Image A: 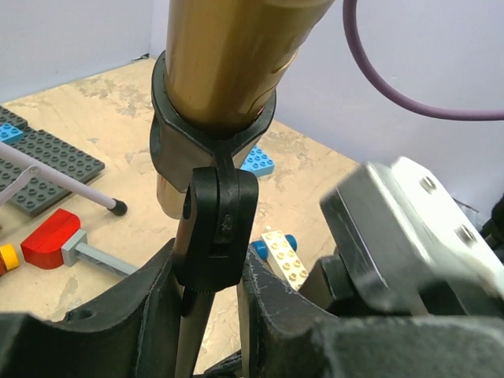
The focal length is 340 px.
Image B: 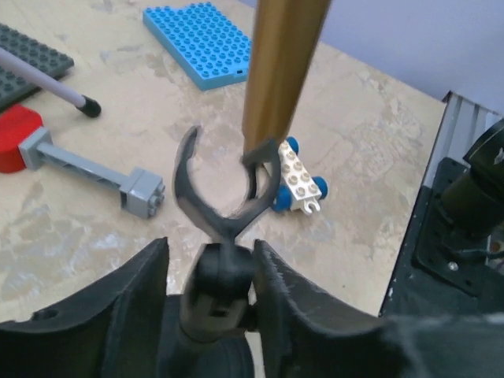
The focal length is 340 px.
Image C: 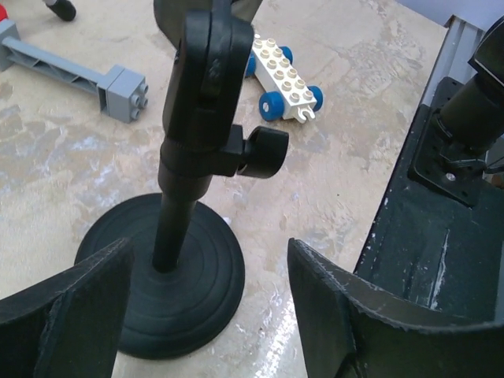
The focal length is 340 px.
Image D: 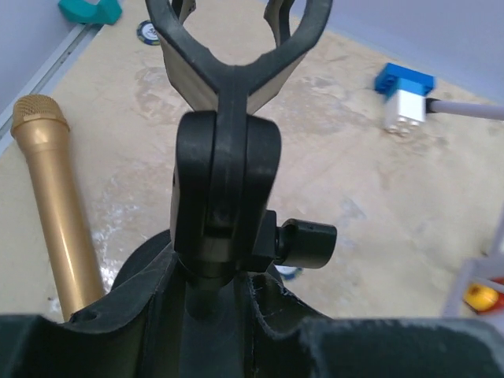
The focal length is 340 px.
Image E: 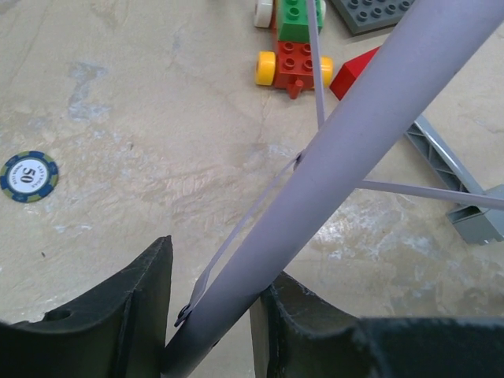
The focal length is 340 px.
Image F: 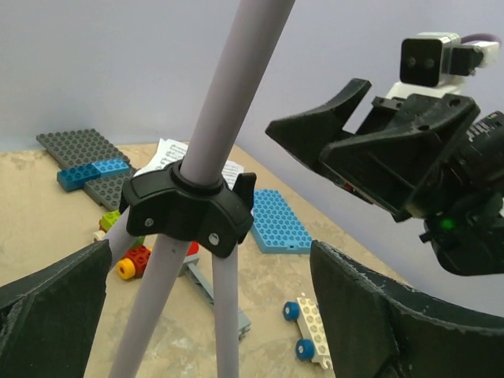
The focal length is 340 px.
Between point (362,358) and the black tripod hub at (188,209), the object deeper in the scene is the black tripod hub at (188,209).
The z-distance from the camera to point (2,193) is 491 millimeters.
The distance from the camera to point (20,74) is 549 millimeters.
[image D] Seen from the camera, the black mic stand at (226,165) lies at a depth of 65 millimeters.
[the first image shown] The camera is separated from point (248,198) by 89 millimeters.
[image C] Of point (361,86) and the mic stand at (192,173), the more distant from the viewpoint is point (361,86).
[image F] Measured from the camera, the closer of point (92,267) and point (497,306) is point (92,267).
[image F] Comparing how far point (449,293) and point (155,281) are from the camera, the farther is point (449,293).
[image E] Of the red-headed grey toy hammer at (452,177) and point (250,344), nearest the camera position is point (250,344).
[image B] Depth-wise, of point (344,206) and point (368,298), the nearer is point (368,298).
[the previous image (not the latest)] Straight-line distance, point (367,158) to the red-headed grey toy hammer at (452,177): 251 millimeters.
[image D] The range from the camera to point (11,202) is 300 millimeters.
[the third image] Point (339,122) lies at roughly 371 millimeters from the camera.
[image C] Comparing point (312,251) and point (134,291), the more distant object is point (134,291).
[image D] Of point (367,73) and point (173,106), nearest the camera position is point (173,106).
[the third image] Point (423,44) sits 518 millimeters from the camera.
